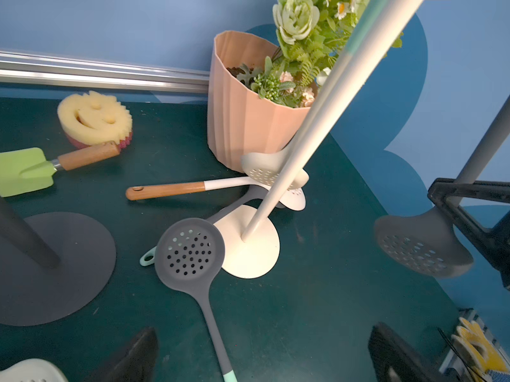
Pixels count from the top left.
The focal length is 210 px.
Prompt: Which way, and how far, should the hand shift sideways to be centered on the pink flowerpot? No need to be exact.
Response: left: 2 centimetres

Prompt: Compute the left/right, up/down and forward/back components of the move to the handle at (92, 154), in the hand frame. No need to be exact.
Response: left: 26 centimetres, up: 1 centimetre, forward: 27 centimetres

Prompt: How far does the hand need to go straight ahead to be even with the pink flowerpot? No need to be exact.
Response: 31 centimetres

